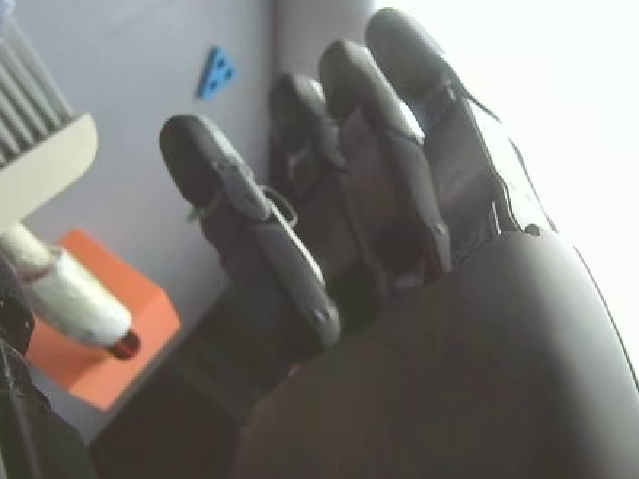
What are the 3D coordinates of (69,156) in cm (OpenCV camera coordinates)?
(-14.9, -5.0, 29.1)

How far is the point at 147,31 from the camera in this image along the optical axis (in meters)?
0.330

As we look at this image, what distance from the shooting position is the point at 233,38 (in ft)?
1.349

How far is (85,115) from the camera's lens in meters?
0.292

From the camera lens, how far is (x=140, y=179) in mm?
410

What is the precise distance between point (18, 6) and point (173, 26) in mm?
119

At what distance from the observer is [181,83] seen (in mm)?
389

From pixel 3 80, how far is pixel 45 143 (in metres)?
0.039

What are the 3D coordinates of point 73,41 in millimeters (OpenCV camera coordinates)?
(-145, -117, 286)

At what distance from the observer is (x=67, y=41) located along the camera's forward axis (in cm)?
28.2

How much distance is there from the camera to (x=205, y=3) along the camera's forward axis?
360 millimetres

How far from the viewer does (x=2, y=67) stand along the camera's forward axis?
250 mm

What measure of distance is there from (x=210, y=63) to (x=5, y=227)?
20.8 cm

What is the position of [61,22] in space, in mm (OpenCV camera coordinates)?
(-145, -123, 272)

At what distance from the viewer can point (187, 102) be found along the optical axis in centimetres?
40.7
